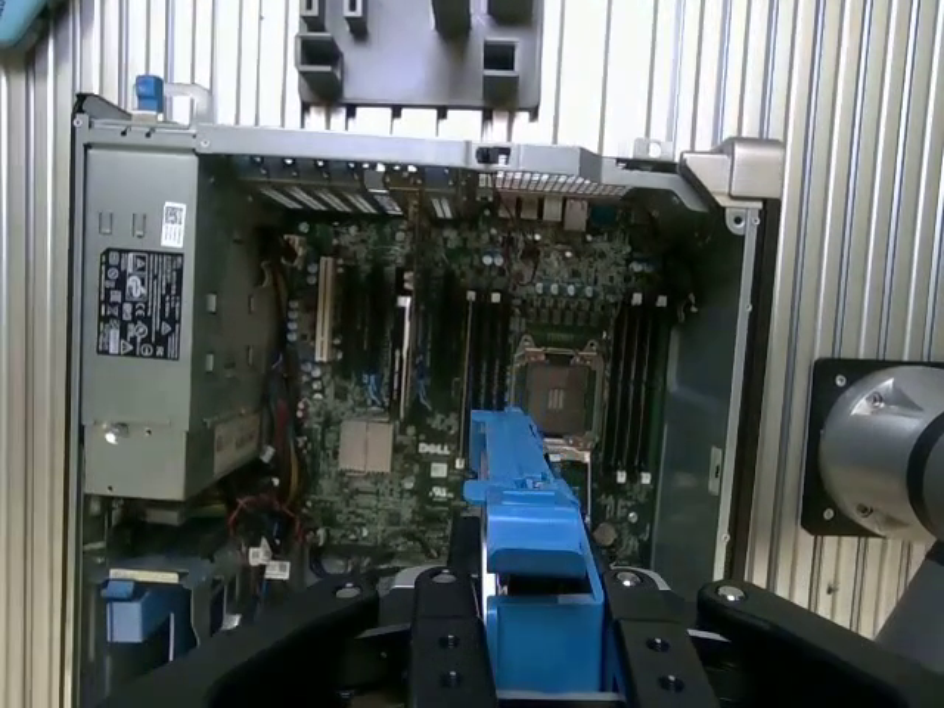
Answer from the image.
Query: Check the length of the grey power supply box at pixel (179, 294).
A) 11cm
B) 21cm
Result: B
